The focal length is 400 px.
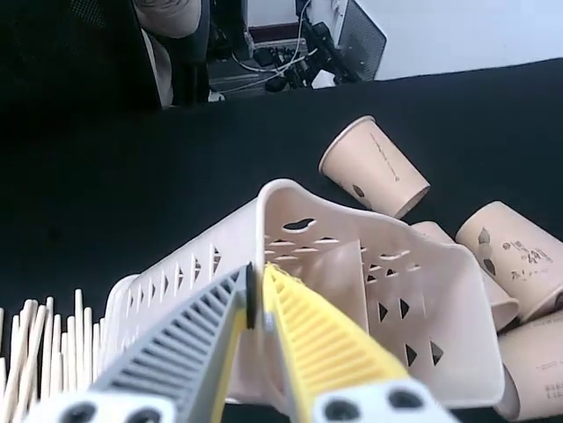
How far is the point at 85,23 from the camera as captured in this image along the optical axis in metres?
0.465

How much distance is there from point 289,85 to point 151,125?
1040mm

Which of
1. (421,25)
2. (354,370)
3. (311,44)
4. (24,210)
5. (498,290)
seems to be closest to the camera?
(354,370)

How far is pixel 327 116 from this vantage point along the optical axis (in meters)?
0.462

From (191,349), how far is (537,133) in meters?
0.507

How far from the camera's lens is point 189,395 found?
0.256 ft

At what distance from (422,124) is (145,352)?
0.441 meters

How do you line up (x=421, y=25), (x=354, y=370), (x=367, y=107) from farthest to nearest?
(x=421, y=25)
(x=367, y=107)
(x=354, y=370)

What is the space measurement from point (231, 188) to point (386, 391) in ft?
1.092

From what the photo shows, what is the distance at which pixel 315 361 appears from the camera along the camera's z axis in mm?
88

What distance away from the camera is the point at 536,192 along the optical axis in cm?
41.3

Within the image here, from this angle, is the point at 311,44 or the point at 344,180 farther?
the point at 311,44

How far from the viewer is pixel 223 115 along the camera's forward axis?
1.494ft

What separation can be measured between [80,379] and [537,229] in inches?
14.50

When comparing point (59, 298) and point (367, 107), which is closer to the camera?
point (59, 298)

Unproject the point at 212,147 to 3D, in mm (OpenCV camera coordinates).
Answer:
(-63, -63, 427)

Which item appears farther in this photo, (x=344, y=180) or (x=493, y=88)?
(x=493, y=88)

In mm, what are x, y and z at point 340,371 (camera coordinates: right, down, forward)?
(15, 35, 84)

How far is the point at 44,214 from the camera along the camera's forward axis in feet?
1.218

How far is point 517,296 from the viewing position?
30.5 cm

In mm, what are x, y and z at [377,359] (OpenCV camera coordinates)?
(23, 32, 85)

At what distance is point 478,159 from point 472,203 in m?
0.062

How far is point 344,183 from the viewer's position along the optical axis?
381mm
